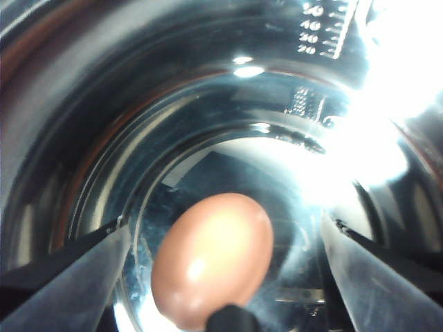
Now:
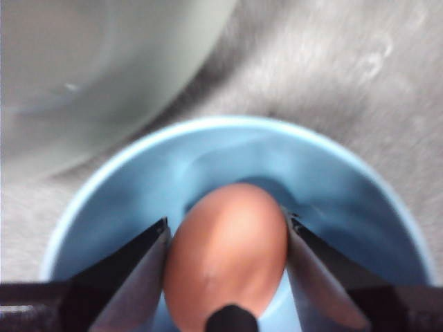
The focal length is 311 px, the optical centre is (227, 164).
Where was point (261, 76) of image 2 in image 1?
out of view
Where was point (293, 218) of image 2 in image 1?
on the gripper
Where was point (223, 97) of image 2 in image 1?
out of view
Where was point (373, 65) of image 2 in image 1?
out of view
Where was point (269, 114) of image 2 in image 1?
out of view
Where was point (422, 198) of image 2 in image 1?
out of view
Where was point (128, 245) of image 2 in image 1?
on the gripper
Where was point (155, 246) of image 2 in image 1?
on the gripper
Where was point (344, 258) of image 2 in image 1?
on the gripper
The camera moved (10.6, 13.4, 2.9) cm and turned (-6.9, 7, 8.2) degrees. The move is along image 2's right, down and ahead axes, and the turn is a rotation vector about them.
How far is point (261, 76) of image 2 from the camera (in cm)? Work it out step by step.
Match in image 1: out of view, so can't triangulate
Estimated depth ≈ 15.7 cm
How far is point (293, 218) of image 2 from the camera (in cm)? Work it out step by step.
Match in image 1: it moves with the camera, so can't triangulate
Estimated depth ≈ 12.8 cm
